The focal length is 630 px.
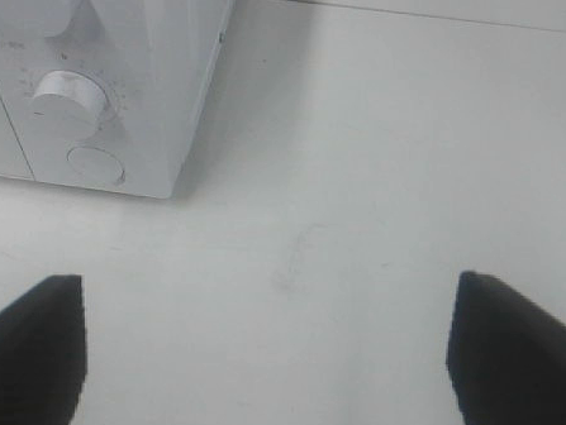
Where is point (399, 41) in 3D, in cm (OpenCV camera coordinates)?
(10.4, -15.3, 55.6)

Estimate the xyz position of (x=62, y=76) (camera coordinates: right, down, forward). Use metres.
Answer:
(-0.116, -0.072, 0.327)

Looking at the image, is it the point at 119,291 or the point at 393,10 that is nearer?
the point at 119,291

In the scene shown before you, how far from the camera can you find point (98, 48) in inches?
12.32

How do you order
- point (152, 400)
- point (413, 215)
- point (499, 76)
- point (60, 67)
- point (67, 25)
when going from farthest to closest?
point (499, 76), point (413, 215), point (152, 400), point (60, 67), point (67, 25)

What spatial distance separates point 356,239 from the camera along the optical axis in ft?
1.42

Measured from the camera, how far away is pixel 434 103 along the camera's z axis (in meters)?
0.52

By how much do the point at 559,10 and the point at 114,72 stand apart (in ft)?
1.48

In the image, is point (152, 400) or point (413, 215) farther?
point (413, 215)

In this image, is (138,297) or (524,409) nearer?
(524,409)

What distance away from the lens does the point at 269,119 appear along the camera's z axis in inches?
19.35

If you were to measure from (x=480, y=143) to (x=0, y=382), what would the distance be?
45.7cm

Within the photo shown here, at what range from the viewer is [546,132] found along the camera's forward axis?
0.51 metres

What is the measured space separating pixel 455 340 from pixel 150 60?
24.0 centimetres

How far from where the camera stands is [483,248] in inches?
17.22

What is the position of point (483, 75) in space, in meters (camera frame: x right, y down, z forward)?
(0.171, -0.118, 0.539)

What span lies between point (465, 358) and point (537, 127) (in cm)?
43.8

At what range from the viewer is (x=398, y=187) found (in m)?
0.46

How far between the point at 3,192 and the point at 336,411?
264mm

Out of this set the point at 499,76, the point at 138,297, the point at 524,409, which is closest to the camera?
the point at 524,409

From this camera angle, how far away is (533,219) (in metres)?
0.46

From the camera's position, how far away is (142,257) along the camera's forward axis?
0.41 m

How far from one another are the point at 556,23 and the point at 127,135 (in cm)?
42.2
